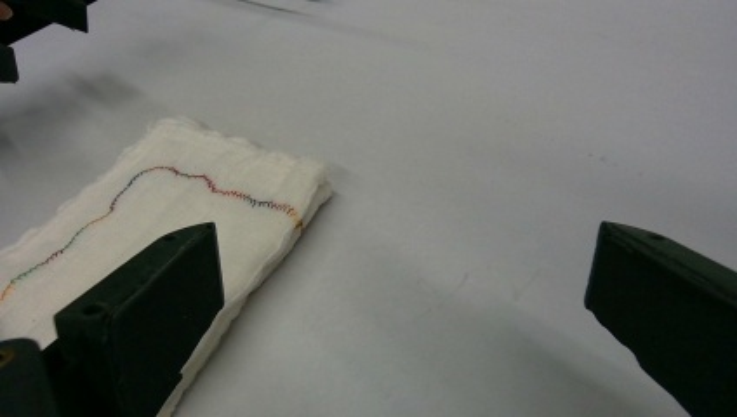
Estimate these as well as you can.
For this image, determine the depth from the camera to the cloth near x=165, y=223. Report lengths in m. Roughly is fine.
About 0.17 m.
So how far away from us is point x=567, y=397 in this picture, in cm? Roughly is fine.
About 11 cm.
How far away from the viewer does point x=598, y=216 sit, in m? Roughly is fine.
About 0.14 m.
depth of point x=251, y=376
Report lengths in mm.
About 136 mm.
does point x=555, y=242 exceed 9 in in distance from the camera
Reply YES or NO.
NO.
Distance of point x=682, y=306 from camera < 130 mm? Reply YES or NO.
YES.
